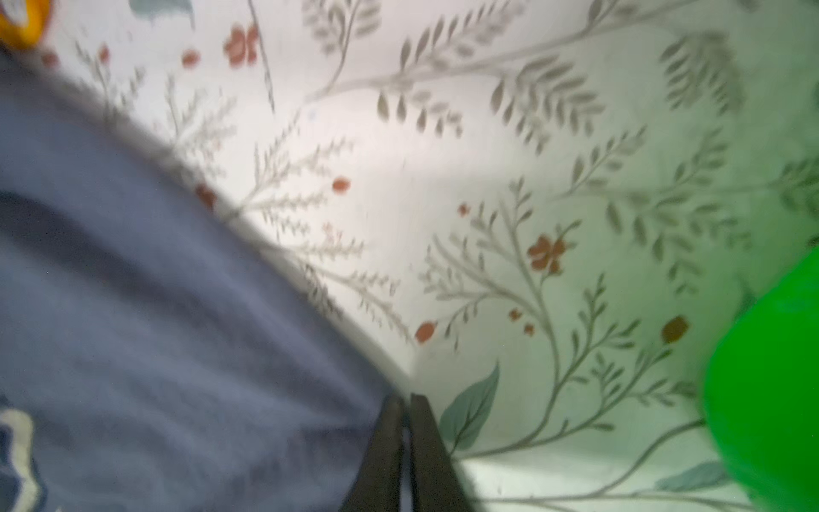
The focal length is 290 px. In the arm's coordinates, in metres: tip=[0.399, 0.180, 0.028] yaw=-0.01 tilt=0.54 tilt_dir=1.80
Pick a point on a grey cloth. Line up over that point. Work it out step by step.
Grey cloth: at (197, 397)
Going straight down, the gripper lands at: (408, 394)
Gap right in the picture ≈ -0.081 m
Gap up in the picture ≈ -0.002 m
Picture right, in the arm's axes = (cos(yaw), sin(yaw)) = (cos(-0.01), sin(-0.01)) = (1.000, -0.010)
Picture up, in the arm's axes = (-sin(yaw), cos(yaw)) = (0.010, 1.000)
Move = gap right * picture right + gap up * picture up = -0.081 * (1.000, -0.010) + (-0.002) * (0.010, 1.000) = (-0.081, -0.001) m
New position = tip + move = (0.399, 0.180) + (-0.081, -0.001) = (0.318, 0.179) m
Distance to move = sqrt((-0.081)^2 + (-0.001)^2) = 0.081 m
Lined up already (within 0.02 m)? 0.081 >= 0.02, so no
